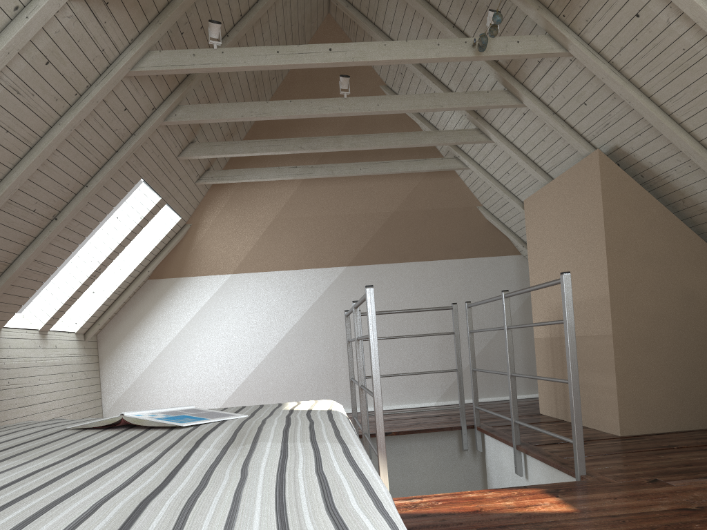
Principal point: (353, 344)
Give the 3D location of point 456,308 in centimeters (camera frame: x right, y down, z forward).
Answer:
(68, -24, 405)

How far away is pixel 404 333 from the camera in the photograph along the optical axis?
17.7 feet

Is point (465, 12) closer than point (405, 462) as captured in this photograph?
Yes

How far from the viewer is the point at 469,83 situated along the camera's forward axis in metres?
3.71

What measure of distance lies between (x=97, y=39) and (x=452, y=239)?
3.47m

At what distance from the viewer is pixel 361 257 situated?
210 inches

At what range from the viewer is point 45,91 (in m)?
2.39

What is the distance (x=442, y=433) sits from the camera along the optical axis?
173 inches

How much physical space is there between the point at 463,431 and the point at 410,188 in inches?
83.2

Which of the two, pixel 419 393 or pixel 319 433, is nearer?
pixel 319 433

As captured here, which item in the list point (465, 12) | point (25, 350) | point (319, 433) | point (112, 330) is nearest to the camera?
point (319, 433)

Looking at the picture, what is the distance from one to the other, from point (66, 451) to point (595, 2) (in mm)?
2682

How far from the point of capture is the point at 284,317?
5.34m

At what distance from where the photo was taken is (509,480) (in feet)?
11.5

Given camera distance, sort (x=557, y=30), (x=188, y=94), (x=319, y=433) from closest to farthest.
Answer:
(x=319, y=433) < (x=557, y=30) < (x=188, y=94)

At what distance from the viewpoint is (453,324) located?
4.05 m

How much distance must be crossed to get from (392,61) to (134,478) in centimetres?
258

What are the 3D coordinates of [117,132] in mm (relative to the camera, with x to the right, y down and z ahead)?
(-1191, -1063, 3057)

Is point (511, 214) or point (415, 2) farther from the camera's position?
point (511, 214)

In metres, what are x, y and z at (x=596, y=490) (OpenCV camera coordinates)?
(0.88, 0.53, 2.21)

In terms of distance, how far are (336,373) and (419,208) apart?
1.59 m

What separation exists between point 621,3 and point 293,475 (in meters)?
2.60

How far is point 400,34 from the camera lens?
3.79m
